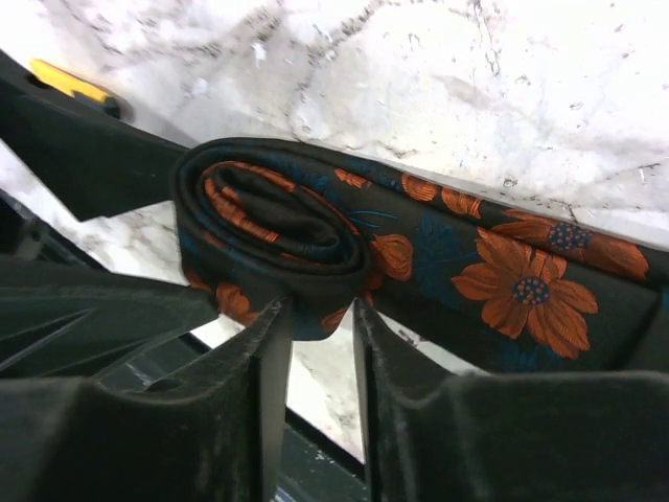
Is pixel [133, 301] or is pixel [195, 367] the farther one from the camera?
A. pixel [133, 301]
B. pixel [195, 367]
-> A
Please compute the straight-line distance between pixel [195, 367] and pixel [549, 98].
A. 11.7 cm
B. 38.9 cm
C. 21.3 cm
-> A
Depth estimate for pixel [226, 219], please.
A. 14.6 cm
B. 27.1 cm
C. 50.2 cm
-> A
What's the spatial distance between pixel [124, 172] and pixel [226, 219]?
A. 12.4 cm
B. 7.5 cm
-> B
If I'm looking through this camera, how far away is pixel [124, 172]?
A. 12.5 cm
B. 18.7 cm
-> B
